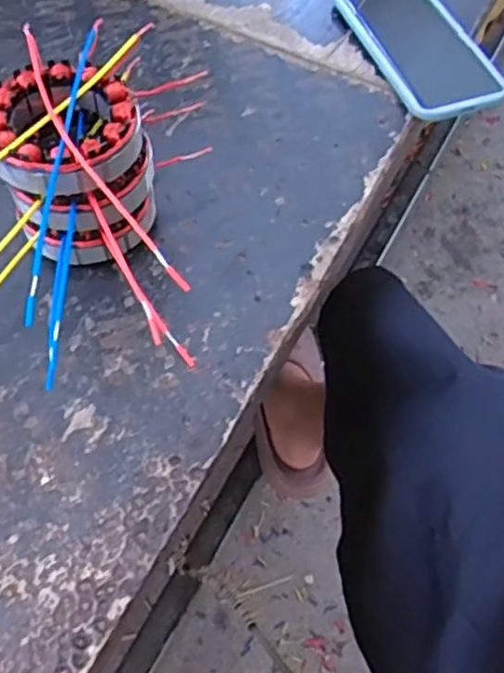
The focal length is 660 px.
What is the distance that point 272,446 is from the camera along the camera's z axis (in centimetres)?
75.3

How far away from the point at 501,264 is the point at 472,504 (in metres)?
0.820

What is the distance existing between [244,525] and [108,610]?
57.8cm

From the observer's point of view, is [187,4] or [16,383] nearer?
[16,383]

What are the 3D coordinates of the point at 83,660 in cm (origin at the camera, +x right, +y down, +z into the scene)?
(-8.0, 15.3, 31.7)

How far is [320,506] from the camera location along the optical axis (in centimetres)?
90.9

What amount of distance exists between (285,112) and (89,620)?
37.1 centimetres

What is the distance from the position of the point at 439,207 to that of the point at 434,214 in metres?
0.018

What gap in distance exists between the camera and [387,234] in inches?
37.04

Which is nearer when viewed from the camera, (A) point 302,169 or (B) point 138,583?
(B) point 138,583

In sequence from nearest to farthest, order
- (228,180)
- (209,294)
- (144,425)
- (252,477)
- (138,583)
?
(138,583)
(144,425)
(209,294)
(228,180)
(252,477)

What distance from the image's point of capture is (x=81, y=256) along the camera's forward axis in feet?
1.352

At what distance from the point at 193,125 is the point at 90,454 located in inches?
10.23

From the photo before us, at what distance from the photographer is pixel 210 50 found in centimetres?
52.7

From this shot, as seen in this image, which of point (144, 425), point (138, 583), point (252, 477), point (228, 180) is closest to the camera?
point (138, 583)

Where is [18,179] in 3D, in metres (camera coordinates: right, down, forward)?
(-0.128, -0.086, 0.353)

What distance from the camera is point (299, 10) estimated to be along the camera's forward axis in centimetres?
55.3

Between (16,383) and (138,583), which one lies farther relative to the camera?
(16,383)

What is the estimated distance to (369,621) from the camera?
515mm

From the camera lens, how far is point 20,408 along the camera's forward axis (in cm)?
37.7

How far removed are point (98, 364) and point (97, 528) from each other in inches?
3.75

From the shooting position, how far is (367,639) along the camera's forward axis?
0.520 m

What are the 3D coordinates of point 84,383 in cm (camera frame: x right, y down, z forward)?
(-9.8, 2.7, 38.6)
